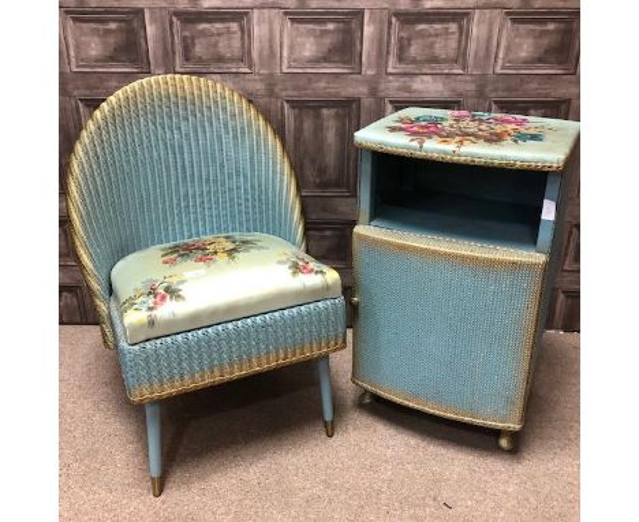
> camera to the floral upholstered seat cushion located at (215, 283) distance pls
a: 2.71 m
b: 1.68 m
b
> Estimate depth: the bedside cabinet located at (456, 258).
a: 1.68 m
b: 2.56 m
a
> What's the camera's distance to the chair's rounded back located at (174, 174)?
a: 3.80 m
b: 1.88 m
b
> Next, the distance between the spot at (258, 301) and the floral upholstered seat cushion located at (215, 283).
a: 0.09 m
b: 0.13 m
a
